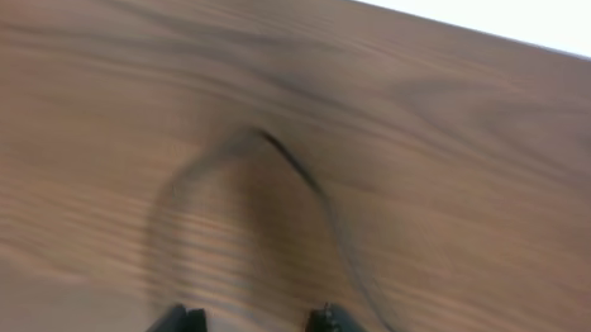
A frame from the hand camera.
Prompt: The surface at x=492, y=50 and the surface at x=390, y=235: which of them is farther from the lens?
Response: The surface at x=492, y=50

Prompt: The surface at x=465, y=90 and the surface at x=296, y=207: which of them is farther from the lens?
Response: The surface at x=465, y=90

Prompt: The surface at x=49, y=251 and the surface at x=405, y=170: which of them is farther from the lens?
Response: The surface at x=405, y=170

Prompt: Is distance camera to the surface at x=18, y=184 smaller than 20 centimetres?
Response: No

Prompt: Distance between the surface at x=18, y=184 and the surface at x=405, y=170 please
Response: 35.2 centimetres

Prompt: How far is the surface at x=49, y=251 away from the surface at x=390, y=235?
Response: 29.3 centimetres

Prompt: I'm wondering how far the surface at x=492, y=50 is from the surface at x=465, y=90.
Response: 6.4 centimetres

